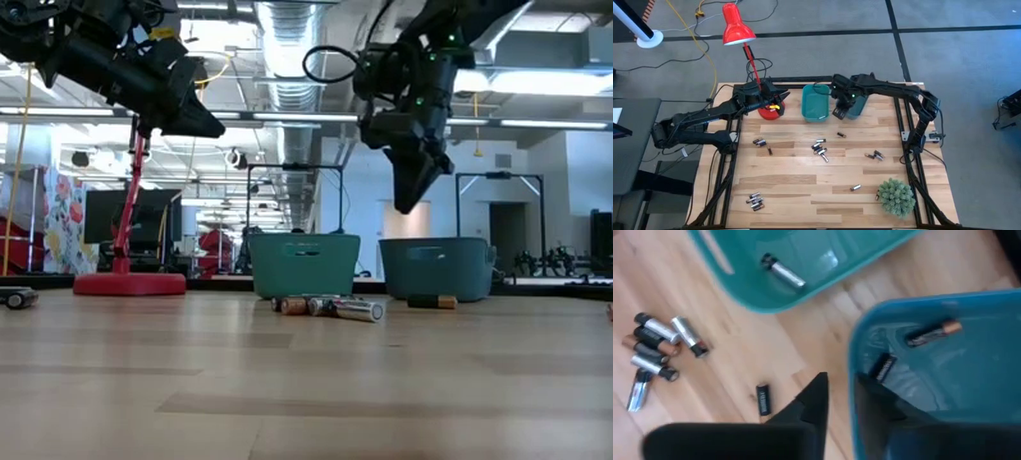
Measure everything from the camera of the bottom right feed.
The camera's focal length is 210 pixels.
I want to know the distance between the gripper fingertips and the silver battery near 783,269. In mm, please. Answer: 145 mm
